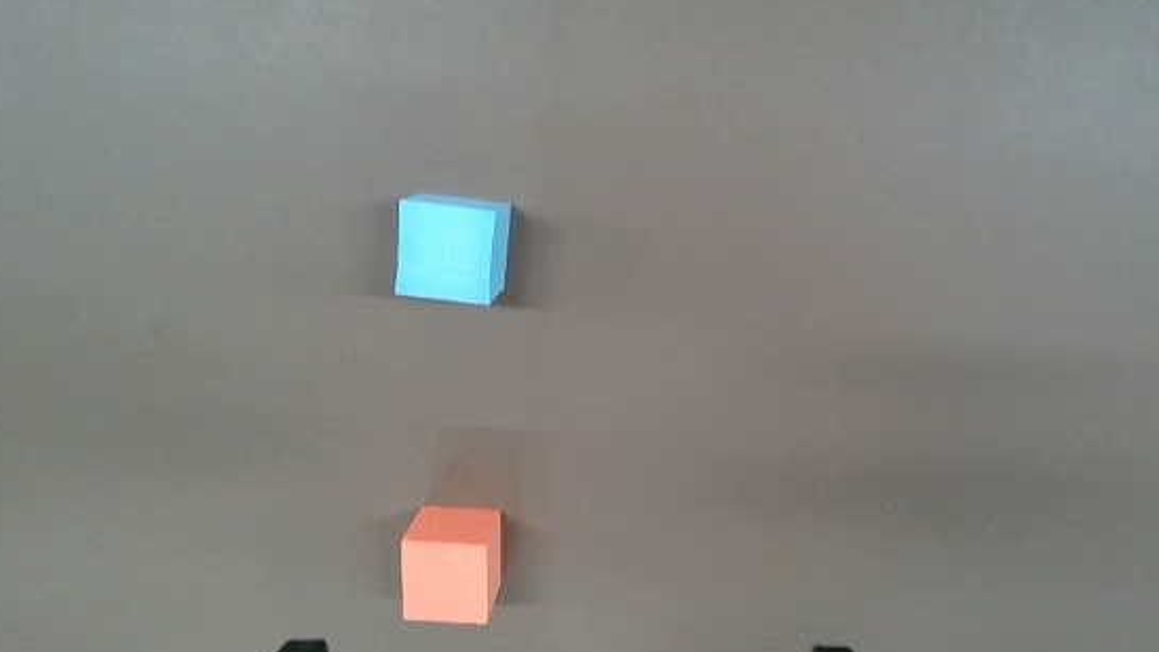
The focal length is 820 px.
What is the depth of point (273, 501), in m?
0.618
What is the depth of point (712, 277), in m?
0.571
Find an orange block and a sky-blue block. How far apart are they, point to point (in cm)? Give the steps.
Orange block: at (450, 543), depth ≈ 56.7 cm
Sky-blue block: at (450, 237), depth ≈ 50.6 cm
Gap in the image plane ≈ 20.3 cm
Depth gap = 56.7 − 50.6 = 6.1 cm
Total distance = √(gap in the image plane² + depth gap²) = √(20.3² + 6.1²) = 21.2 cm
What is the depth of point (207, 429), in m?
0.602
